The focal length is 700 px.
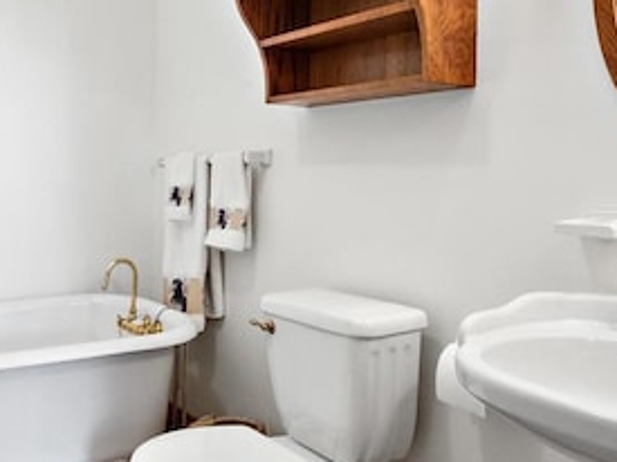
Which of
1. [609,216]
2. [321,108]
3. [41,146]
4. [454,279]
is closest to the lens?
[609,216]

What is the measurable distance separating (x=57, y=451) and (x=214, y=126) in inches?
52.8

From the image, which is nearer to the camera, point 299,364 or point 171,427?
point 299,364

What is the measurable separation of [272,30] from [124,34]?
1058 millimetres

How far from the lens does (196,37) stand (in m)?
2.86

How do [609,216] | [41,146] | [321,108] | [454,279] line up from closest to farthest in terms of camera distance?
1. [609,216]
2. [454,279]
3. [321,108]
4. [41,146]

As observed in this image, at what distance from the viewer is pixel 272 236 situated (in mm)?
2485

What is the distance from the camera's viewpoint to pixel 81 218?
2.95m

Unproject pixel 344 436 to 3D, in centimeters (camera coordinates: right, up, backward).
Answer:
(8, -52, -186)

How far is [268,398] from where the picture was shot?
8.37 ft

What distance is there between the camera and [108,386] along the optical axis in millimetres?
2232

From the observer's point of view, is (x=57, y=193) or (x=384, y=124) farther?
(x=57, y=193)

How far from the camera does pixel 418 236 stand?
1994mm

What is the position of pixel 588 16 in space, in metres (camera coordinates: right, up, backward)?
(0.58, 0.46, -1.63)

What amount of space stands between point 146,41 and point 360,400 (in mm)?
2002

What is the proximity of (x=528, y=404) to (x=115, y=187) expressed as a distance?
2.29 meters

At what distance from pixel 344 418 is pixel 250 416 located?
0.87m

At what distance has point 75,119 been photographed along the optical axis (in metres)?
2.91

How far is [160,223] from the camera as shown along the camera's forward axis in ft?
10.4

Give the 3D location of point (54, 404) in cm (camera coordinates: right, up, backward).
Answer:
(-80, -55, -213)

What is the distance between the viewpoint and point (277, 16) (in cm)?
228

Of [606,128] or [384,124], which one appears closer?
[606,128]

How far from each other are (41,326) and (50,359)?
0.77 meters
